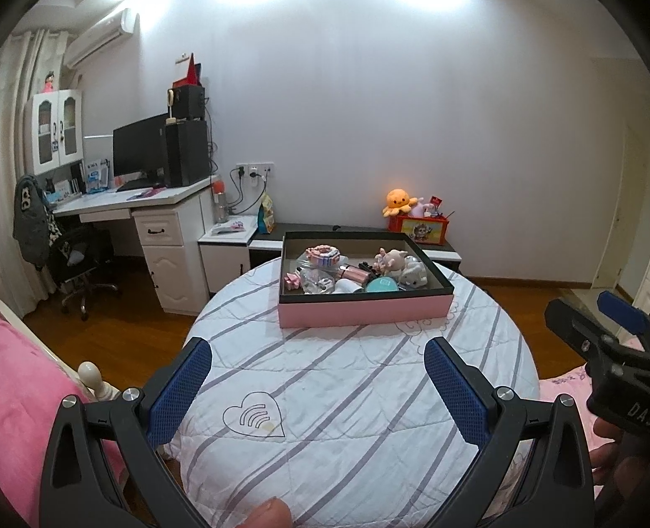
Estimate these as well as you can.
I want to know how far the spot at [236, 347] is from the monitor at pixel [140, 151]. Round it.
1.6 m

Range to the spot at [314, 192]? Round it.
1.5 m

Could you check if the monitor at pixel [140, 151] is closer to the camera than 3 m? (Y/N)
Y

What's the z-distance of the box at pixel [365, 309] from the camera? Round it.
0.4 m

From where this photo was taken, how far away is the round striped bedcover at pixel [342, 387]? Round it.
0.3 m

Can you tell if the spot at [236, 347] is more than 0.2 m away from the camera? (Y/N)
Y

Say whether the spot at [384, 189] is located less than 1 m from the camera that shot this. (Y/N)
N

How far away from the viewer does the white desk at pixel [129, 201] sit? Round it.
1.0 m

